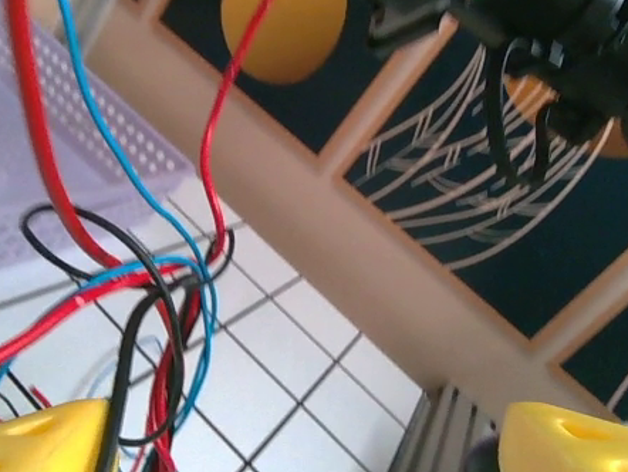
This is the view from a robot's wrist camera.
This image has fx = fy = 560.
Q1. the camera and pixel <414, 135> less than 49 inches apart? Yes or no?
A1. Yes.

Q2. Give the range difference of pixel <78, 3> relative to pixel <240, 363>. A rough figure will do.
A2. Approx. 11 inches.

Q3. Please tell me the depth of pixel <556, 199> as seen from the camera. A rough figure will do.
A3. Approx. 25 inches.

